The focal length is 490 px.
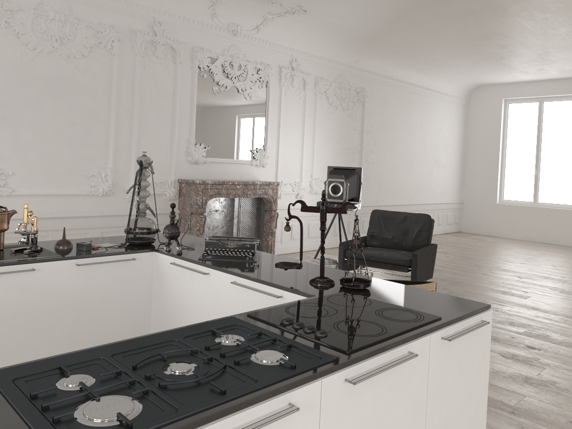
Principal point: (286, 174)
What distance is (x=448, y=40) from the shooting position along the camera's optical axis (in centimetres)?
860

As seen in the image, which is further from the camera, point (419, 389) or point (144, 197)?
point (144, 197)

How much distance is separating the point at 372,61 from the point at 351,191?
392 centimetres

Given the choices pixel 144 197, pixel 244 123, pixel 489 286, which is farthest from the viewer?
pixel 244 123

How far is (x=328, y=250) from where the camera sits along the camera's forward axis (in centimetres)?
897

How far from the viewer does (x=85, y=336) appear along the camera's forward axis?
302 centimetres

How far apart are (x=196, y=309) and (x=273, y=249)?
465 centimetres

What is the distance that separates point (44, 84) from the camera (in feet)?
18.2

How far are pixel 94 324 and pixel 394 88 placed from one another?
28.5 ft

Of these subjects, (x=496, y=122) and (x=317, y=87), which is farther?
(x=496, y=122)

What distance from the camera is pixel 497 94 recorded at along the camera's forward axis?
12.4 meters

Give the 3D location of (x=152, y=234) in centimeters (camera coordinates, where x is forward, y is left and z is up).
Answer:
(343, 93, -41)

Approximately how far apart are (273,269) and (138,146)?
4.10m

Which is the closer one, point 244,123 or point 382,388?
point 382,388

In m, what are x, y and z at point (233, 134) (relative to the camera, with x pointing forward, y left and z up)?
(7.49, 0.80, 0.62)

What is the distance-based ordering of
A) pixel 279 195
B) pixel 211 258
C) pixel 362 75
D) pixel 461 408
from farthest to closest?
pixel 362 75, pixel 279 195, pixel 211 258, pixel 461 408

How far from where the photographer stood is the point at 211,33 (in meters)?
7.10

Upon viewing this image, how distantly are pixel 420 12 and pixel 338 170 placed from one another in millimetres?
2602

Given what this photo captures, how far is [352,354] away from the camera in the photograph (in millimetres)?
1587

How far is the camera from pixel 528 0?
6.50 m

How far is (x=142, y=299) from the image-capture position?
3.28 metres

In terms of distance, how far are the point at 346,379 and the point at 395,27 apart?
7.32 m

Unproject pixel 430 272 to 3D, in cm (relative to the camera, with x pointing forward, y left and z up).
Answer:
(608, -178, -121)
